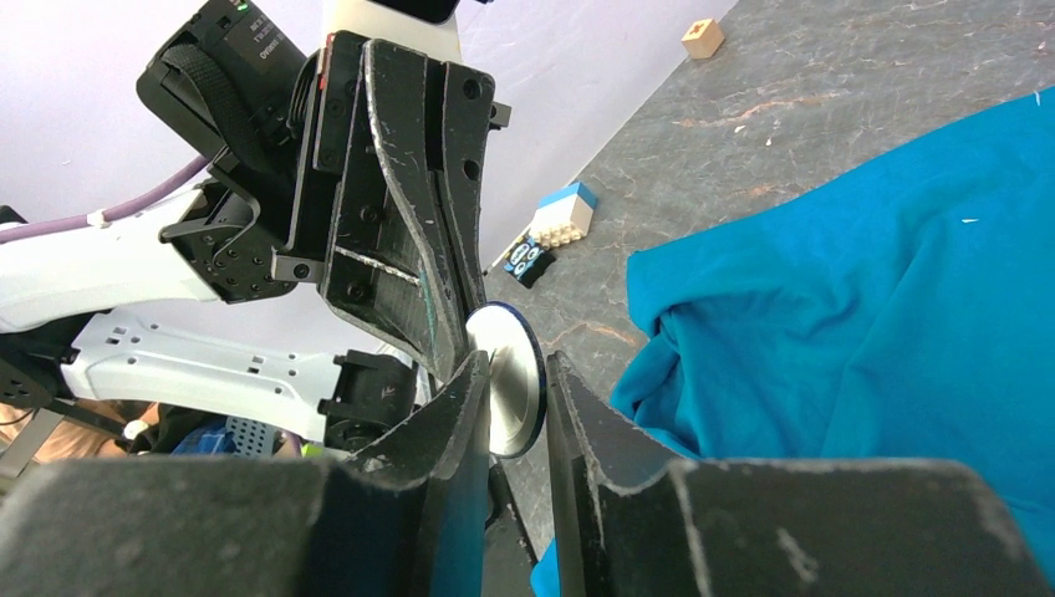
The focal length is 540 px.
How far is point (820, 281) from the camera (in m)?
0.347
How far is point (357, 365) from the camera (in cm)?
46.6
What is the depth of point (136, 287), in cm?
33.4
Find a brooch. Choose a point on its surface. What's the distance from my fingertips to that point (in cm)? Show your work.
Where the fingertips would meet: at (519, 361), depth ≈ 15.0 cm
Brooch: at (504, 386), depth ≈ 14.3 cm
Ahead = object depth - fingertip depth = 14.3 - 15.0 = -0.7 cm
Right of the fingertips ≈ -0.4 cm
Down from the fingertips ≈ 0.6 cm
Straight-line distance = √(ahead² + right² + down²) = √((-0.7)² + (-0.4)² + 0.6²) = 1.0 cm
